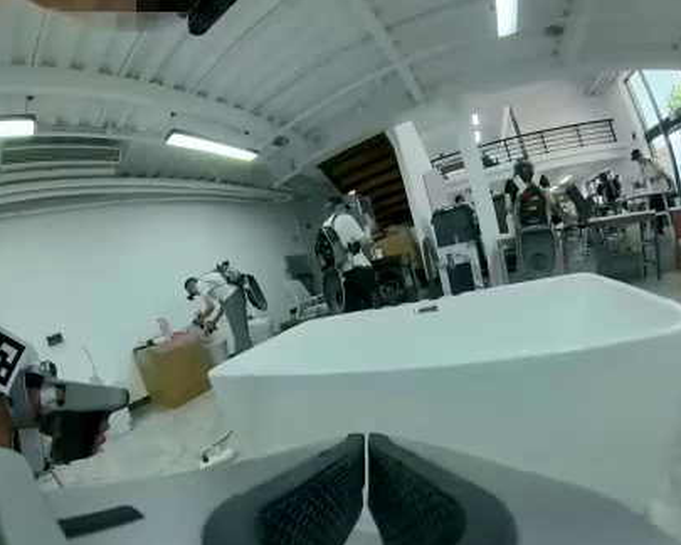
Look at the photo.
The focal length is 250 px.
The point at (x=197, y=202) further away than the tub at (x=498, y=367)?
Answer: yes
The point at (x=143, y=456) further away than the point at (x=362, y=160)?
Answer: no
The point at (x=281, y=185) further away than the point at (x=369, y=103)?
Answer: yes
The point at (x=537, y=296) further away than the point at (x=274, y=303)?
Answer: no
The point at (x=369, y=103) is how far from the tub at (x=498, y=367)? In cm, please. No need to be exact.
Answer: 391
